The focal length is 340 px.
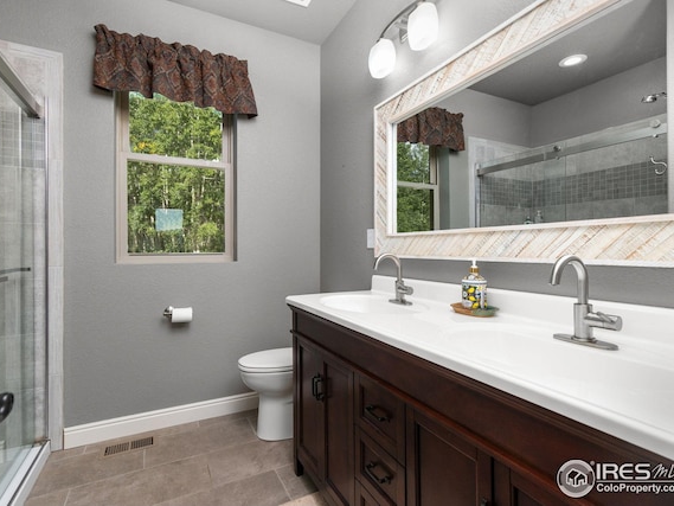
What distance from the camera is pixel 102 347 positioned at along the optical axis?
1912 millimetres

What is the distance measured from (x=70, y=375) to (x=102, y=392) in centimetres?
20

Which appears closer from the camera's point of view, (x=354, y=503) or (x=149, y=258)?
(x=354, y=503)

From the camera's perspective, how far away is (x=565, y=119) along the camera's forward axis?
1.09 metres

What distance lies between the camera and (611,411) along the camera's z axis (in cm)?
48

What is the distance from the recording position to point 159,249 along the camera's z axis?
83.9 inches

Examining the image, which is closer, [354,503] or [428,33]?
[354,503]

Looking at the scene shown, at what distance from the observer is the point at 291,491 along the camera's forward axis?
1.53m

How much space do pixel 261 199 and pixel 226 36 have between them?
3.58 ft

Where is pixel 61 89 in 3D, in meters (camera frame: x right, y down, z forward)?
(-1.50, -0.89, 1.80)

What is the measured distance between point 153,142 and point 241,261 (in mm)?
925

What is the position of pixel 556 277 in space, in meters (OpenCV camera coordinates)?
(0.52, 0.06, 0.84)

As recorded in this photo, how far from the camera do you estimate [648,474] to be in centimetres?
45

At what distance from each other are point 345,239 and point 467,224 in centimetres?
98

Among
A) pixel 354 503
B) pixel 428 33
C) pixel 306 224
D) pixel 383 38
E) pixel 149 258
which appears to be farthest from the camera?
pixel 306 224

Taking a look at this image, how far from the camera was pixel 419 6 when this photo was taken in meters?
1.48

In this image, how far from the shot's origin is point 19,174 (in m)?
1.59

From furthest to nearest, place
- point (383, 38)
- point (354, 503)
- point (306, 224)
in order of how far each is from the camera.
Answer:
point (306, 224)
point (383, 38)
point (354, 503)

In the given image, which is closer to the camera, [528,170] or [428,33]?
[528,170]

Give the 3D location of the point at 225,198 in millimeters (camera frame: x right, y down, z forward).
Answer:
(-767, -374, 2315)

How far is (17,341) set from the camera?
1.57 m

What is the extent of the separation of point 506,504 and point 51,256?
2.21 meters

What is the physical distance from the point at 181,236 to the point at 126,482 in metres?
1.34
